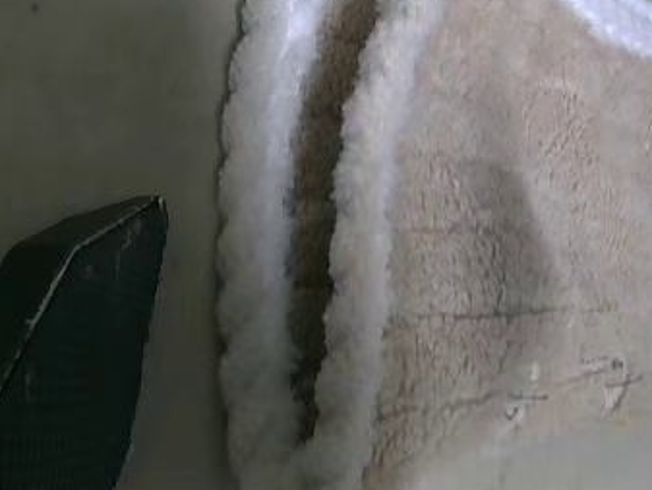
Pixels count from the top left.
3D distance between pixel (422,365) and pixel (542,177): 5 cm
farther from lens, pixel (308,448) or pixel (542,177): pixel (542,177)
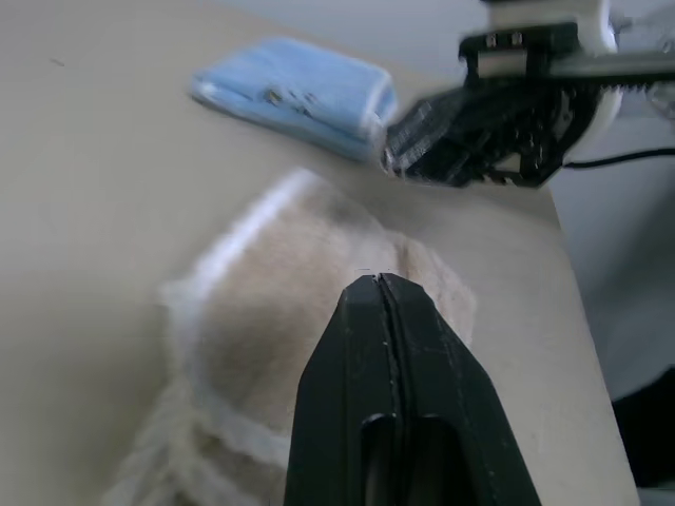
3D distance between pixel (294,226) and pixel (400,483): 16 cm
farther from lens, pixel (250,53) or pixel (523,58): pixel (250,53)
